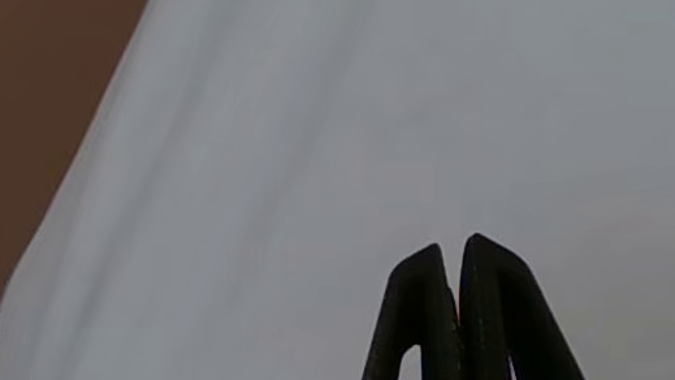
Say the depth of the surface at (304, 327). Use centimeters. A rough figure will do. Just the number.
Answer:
26
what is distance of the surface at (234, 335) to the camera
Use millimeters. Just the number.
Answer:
264
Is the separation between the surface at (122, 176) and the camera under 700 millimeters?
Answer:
Yes.
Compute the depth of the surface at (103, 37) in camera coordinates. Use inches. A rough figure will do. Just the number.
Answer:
46
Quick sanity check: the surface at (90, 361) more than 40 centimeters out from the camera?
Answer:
No.
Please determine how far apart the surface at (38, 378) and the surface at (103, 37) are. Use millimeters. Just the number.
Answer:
934
